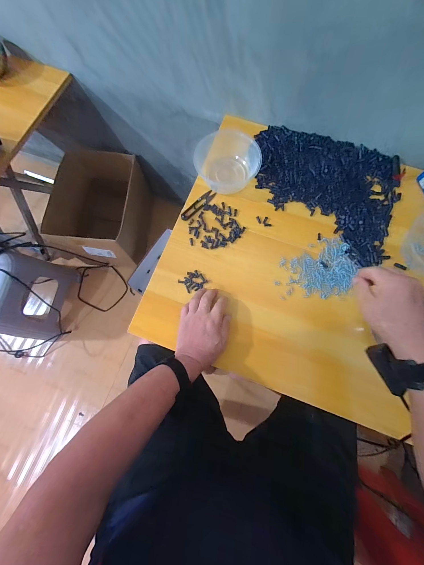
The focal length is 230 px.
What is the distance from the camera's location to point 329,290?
468 mm

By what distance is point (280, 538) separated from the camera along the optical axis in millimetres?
356

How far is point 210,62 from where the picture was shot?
0.50 meters

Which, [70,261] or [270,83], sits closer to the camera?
[270,83]

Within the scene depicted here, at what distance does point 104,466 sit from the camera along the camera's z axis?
24.5 cm

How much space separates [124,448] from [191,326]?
20.7cm

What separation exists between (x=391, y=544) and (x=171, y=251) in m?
0.77

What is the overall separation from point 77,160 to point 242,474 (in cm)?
109.5

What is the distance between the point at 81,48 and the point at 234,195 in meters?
0.56

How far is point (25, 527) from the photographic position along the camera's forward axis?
192 mm

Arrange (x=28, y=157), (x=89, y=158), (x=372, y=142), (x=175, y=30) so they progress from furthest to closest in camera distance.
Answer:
1. (x=28, y=157)
2. (x=89, y=158)
3. (x=372, y=142)
4. (x=175, y=30)

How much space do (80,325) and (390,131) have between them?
1.20 m

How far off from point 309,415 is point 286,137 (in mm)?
616

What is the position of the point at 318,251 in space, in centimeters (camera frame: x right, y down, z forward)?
(23.0, -6.8, 49.1)

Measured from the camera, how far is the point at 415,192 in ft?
1.70

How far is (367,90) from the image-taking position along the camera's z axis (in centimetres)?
44.2

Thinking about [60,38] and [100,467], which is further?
[60,38]

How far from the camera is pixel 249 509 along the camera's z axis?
389 millimetres

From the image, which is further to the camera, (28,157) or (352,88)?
(28,157)

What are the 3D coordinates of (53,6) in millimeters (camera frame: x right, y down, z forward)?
(-362, -630, 520)

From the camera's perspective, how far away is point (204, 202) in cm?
53.0

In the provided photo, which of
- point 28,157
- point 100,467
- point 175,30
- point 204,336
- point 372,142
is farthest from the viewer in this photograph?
point 28,157

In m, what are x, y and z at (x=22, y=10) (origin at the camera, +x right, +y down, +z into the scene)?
(-0.458, -0.660, 0.551)
